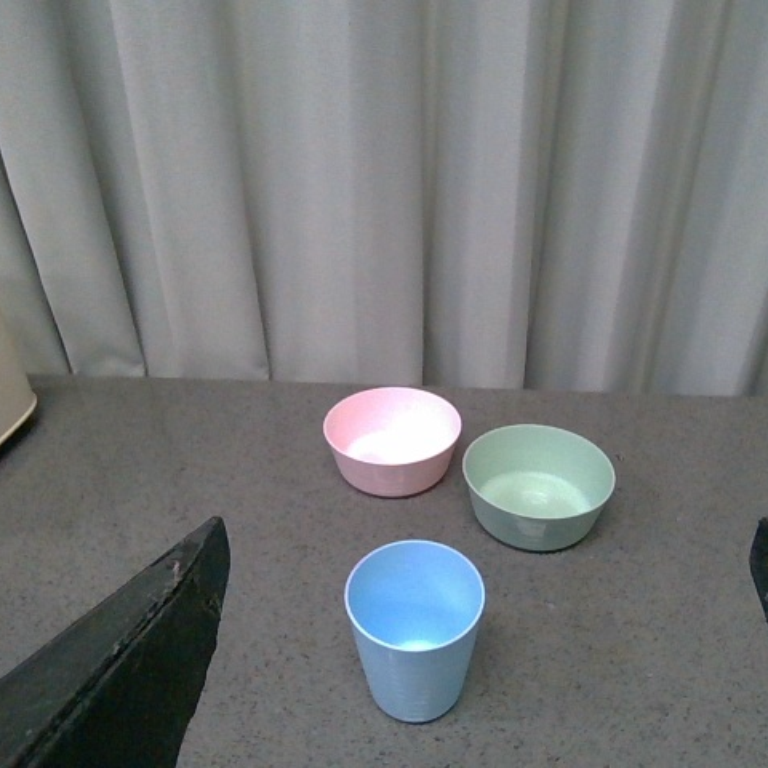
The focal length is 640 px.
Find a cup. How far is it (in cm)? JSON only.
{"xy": [415, 592], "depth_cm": 39.5}
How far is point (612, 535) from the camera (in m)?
0.503
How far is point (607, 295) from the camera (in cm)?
65.9
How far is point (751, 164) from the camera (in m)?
0.593
